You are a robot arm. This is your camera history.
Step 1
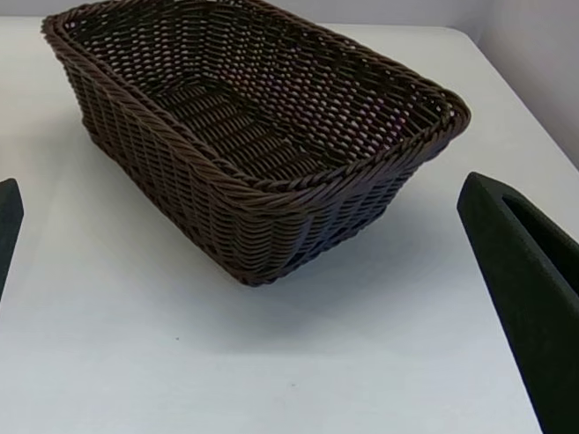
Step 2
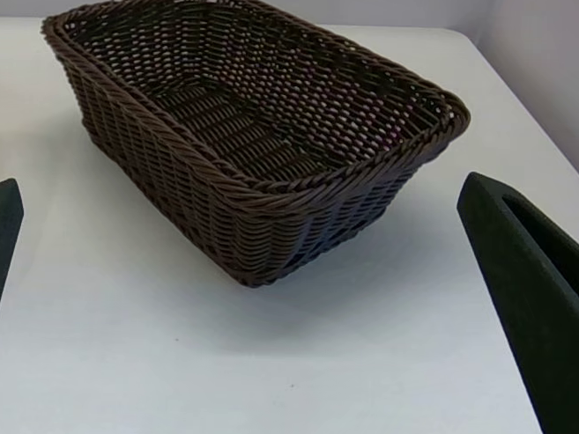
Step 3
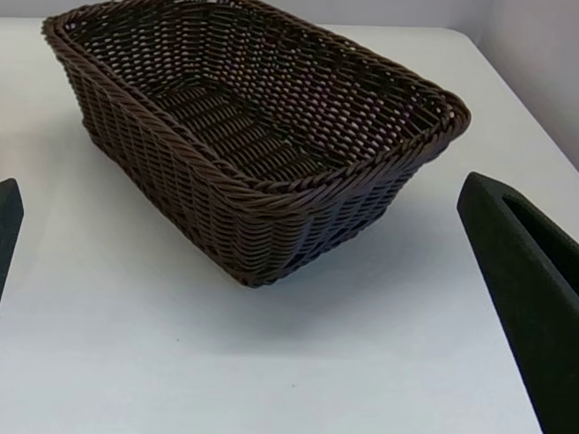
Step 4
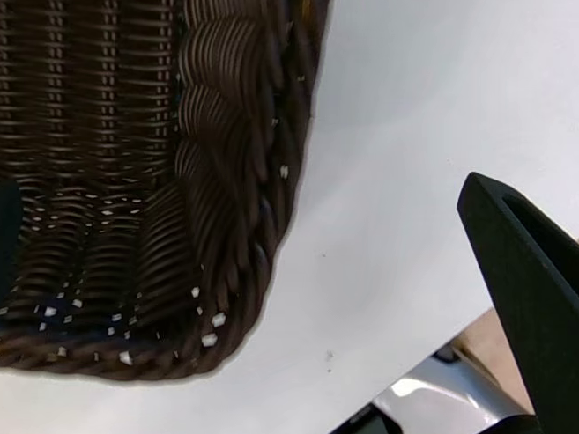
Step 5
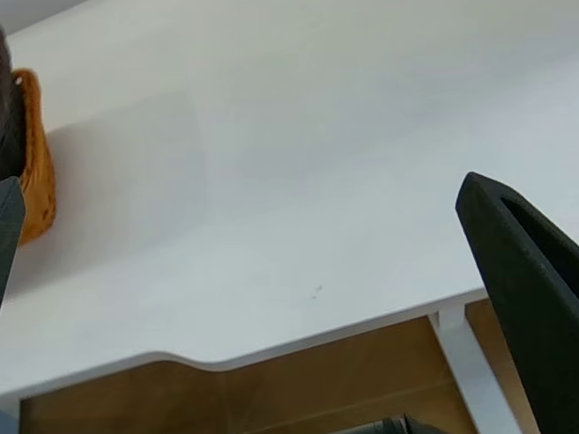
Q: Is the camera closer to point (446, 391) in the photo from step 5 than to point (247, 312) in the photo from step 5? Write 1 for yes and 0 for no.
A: 0
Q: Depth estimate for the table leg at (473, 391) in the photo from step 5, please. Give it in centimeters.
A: 98.0 centimeters
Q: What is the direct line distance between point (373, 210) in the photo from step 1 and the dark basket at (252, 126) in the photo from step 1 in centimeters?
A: 16.3 centimeters
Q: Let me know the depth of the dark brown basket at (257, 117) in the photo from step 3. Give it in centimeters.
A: 53.4 centimeters
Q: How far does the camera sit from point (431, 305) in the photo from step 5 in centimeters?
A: 41.6 centimeters
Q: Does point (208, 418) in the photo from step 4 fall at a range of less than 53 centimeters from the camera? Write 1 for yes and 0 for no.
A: 1
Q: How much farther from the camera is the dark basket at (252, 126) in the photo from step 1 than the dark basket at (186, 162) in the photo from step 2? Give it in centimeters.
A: 19.6 centimeters
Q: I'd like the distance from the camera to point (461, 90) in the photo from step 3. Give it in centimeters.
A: 64.4 centimeters
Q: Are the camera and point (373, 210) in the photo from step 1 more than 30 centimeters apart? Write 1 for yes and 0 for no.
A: 1
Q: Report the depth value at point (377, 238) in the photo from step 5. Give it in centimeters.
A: 45.4 centimeters
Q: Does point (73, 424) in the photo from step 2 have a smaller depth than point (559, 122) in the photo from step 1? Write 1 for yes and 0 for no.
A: 1
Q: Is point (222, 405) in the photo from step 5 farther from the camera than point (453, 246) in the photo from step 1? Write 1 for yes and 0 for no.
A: 1
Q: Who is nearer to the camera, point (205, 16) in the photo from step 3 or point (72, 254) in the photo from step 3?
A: point (72, 254) in the photo from step 3
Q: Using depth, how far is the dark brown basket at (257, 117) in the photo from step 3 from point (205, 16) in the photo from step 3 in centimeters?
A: 11.3 centimeters
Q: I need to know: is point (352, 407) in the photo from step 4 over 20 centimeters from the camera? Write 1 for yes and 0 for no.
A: 1
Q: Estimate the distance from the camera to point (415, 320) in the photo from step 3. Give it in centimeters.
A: 36.8 centimeters
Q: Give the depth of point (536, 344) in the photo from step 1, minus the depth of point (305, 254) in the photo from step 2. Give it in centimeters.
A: -27.4 centimeters
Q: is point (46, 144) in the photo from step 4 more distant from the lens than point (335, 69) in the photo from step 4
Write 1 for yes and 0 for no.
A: 0
